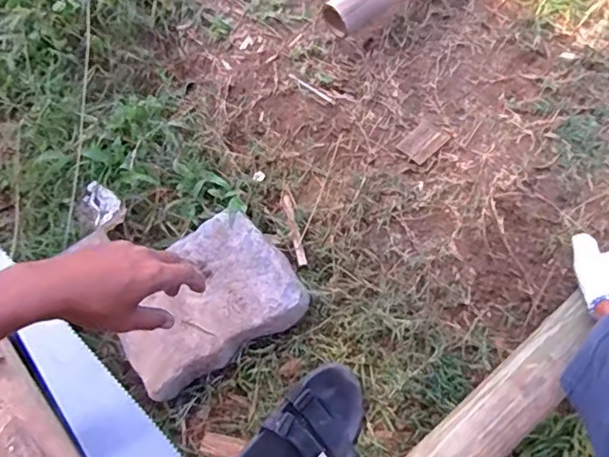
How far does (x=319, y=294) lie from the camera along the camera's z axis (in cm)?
76.5

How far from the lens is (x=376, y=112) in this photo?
0.837 m

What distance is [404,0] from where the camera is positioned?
90.5 centimetres

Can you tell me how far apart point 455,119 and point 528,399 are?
0.438m

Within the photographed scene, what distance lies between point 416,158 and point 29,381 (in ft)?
2.048

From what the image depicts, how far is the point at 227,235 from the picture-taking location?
0.768 metres

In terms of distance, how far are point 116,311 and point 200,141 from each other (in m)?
0.468

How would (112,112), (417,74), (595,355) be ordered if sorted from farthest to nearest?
1. (112,112)
2. (417,74)
3. (595,355)

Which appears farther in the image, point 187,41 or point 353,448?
point 187,41

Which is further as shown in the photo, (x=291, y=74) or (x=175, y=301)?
(x=291, y=74)

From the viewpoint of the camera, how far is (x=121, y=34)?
991 millimetres

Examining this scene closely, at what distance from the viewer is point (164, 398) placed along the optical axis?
73.2cm

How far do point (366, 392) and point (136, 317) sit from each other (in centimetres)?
36.7

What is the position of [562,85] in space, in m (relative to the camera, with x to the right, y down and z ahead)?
(0.403, -0.223, 0.824)

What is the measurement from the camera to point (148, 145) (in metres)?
0.908

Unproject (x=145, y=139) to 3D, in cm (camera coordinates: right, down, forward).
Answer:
(-27.3, -15.4, 90.8)

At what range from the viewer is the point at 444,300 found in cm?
73.0

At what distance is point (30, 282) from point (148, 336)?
34.1 centimetres

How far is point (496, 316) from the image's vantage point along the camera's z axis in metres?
0.713

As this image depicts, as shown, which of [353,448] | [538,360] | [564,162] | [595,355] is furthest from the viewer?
[564,162]

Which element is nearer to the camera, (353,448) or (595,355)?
(595,355)

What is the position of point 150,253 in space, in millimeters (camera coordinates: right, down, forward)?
(-150, 24, 514)

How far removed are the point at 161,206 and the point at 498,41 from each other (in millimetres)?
626
